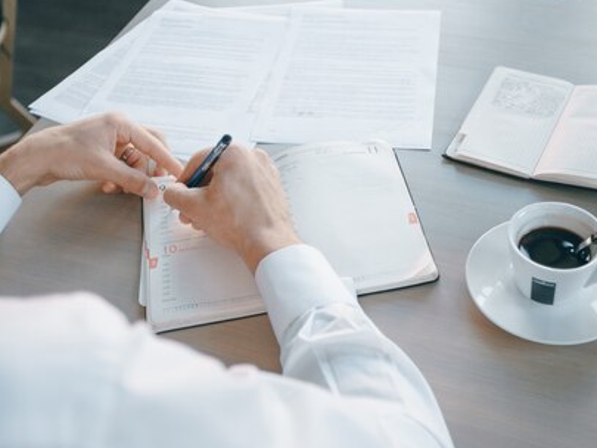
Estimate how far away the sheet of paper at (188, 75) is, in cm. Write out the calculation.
Edges: (90, 111), (286, 20)
True size ≈ 31.4 cm
Size in the image = √((286 − 90)² + (111 − 20)²) = 216 px
Focal length ≈ 750 px
Depth = focal length × true size ÷ size in the image = 750 × 31.4 ÷ 216 = 109.0 cm
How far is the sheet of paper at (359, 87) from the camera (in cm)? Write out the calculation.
Edges: (270, 80), (437, 80)
True size ≈ 23.5 cm
Size in the image = 437 − 270 = 167 px
Depth = focal length × true size ÷ size in the image = 750 × 23.5 ÷ 167 = 105.5 cm
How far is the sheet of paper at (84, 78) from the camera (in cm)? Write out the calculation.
Edges: (28, 109), (149, 17)
True size ≈ 22.1 cm
Size in the image = √((149 − 28)² + (109 − 17)²) = 152 px
Depth = focal length × true size ÷ size in the image = 750 × 22.1 ÷ 152 = 109.0 cm
